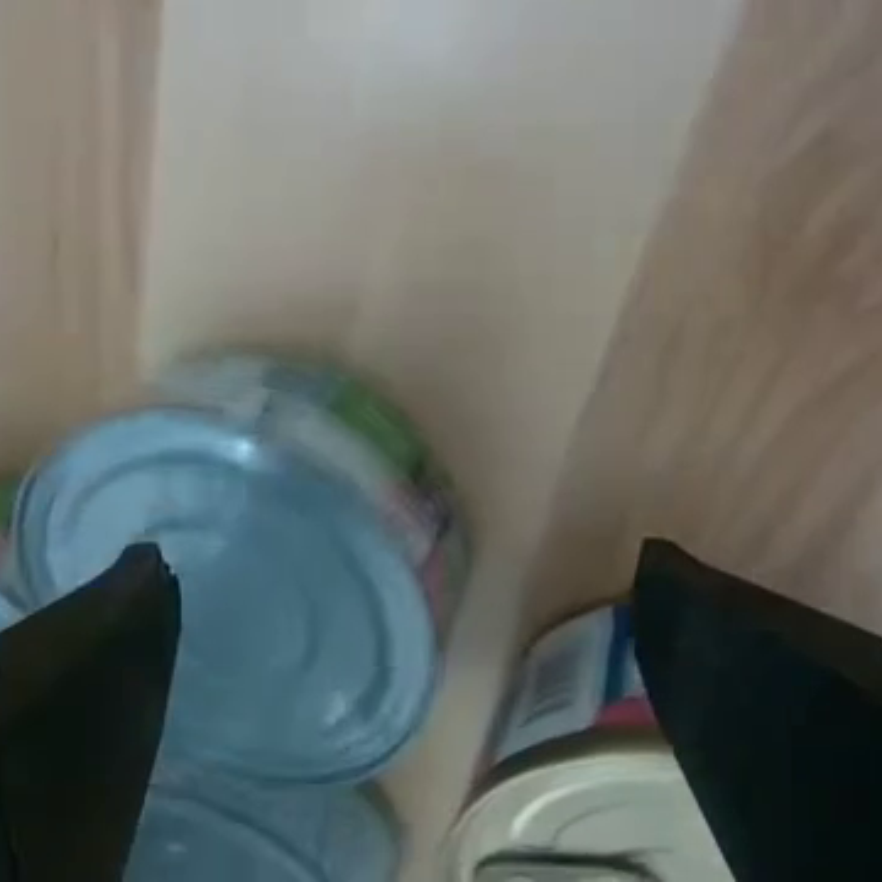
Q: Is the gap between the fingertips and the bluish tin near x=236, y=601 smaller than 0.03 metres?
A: nope
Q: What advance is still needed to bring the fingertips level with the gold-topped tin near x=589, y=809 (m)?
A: about 0.006 metres
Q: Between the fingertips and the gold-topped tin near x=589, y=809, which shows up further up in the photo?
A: the fingertips
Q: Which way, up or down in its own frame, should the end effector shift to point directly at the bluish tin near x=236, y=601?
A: down
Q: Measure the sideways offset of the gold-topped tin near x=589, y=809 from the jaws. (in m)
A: 0.033 metres to the right
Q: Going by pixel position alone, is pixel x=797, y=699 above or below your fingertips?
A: below
